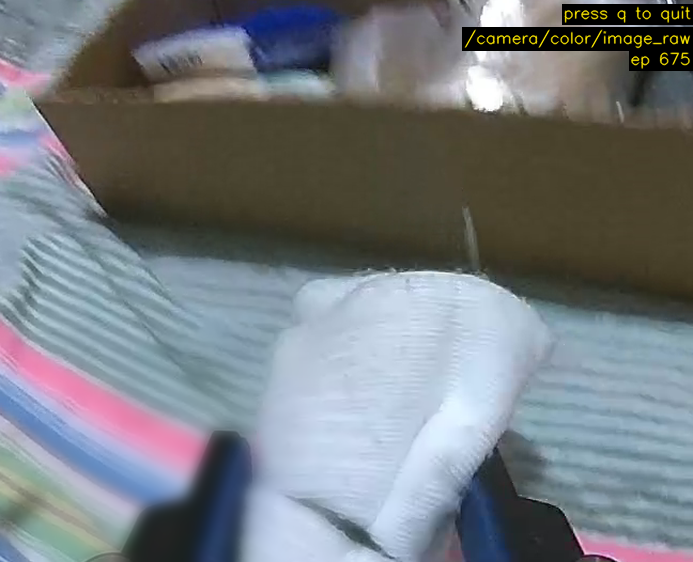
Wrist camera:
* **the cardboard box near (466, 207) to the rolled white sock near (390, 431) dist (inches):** 3.4
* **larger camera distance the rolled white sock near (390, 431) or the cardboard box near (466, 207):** cardboard box
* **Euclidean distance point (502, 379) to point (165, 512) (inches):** 2.3
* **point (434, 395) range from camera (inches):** 4.1
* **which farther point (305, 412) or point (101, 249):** point (101, 249)
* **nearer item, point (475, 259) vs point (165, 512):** point (165, 512)
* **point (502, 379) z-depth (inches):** 4.3
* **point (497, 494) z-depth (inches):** 3.8
